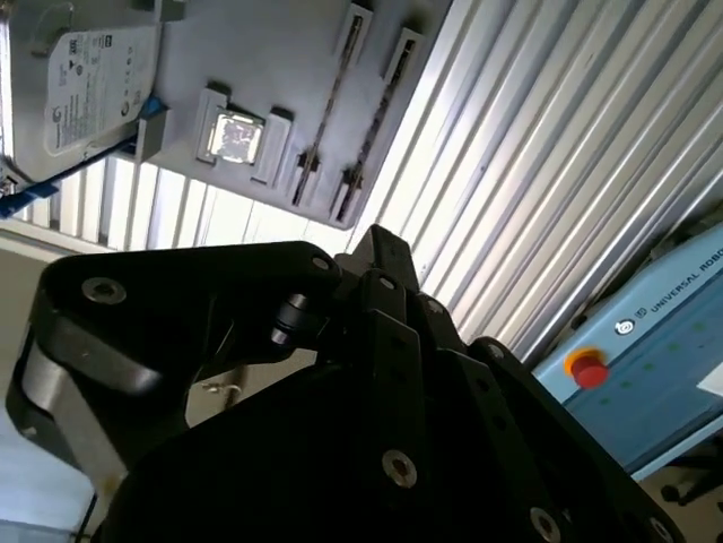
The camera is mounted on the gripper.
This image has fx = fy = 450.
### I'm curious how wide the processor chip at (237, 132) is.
34 millimeters

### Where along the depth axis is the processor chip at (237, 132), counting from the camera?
325 millimeters

